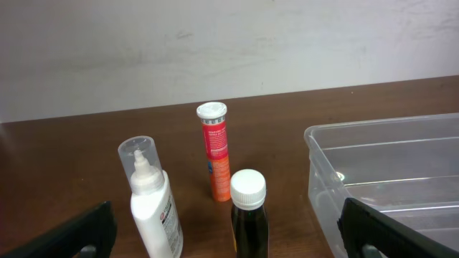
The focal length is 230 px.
Comparing the white bottle label with the container at (211,111), the nearer to the camera is the white bottle label.
The distance separating the white bottle label at (168,217) and the container at (211,111) is roughly 12 cm.
The white cap at (247,179) has a width of 3 cm.
